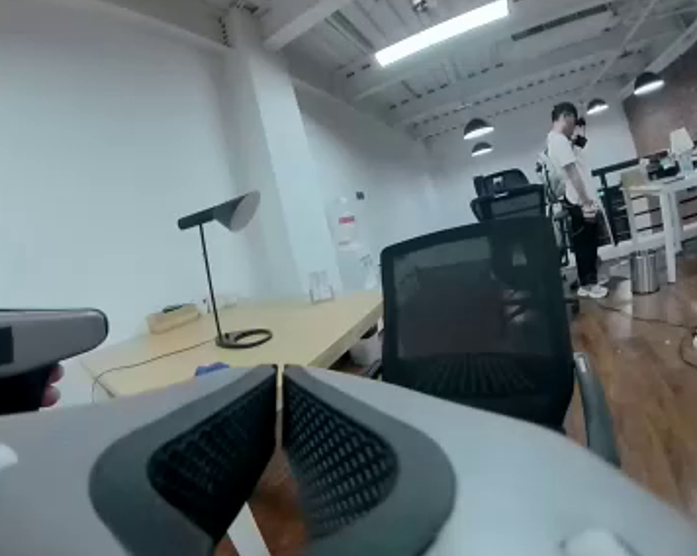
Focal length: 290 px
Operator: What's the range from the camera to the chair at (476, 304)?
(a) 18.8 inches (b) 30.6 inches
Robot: (b) 30.6 inches
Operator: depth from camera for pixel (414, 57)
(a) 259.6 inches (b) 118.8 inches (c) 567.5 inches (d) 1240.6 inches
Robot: (b) 118.8 inches
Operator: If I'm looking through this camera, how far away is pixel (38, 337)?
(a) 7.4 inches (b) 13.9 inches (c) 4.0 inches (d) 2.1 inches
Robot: (c) 4.0 inches
